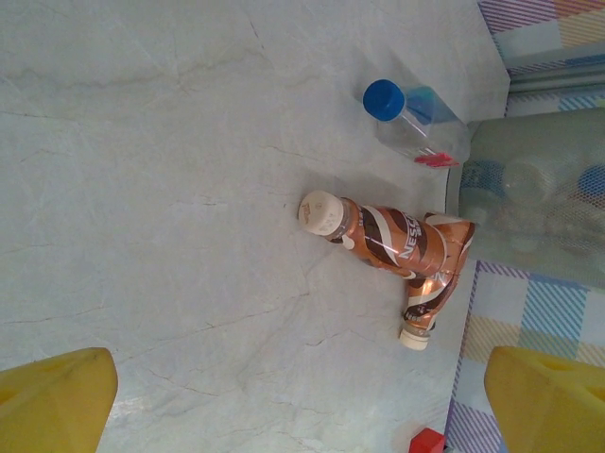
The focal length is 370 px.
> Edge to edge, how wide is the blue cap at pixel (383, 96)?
I'd estimate 3.5 cm.
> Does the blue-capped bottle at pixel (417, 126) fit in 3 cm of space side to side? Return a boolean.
false
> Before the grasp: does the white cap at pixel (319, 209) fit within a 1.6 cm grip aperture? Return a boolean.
false
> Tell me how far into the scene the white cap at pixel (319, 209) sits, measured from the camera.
The camera is 27.1 cm from the white cap at pixel (319, 209).
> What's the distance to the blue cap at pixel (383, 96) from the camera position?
Somewhere near 30.3 cm.
